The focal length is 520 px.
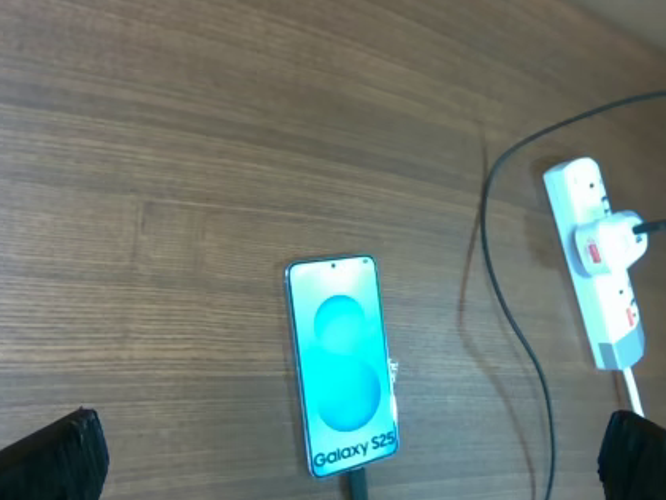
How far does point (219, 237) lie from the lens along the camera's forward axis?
1.106 feet

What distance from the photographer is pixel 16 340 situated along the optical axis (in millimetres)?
281

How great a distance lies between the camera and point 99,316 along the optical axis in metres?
0.30

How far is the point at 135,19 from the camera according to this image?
328 mm

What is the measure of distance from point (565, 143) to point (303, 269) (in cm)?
32.2

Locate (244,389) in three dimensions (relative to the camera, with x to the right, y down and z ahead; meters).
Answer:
(-0.056, 0.090, 0.333)

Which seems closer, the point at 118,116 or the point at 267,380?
the point at 118,116

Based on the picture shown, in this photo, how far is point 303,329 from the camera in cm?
35.0

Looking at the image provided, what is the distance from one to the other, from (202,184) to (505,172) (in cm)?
27.5

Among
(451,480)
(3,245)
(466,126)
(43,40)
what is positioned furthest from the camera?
(466,126)

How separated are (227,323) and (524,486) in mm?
300

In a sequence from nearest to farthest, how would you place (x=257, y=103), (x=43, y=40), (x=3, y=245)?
(x=3, y=245), (x=43, y=40), (x=257, y=103)

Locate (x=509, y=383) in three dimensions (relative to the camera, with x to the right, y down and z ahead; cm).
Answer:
(15.5, 11.6, 43.9)

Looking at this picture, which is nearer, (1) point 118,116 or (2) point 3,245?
(2) point 3,245

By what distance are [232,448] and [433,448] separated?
0.16 metres

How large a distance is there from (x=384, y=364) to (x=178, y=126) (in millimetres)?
216

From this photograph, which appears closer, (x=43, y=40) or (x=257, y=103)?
(x=43, y=40)

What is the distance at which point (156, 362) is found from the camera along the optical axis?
0.31 metres

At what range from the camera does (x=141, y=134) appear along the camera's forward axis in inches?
12.69

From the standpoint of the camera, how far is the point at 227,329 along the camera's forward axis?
33.3 centimetres

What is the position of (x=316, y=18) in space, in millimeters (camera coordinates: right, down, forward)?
(-12, -174, 389)

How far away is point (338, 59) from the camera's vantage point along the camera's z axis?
1.293 feet

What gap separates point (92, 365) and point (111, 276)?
51 mm
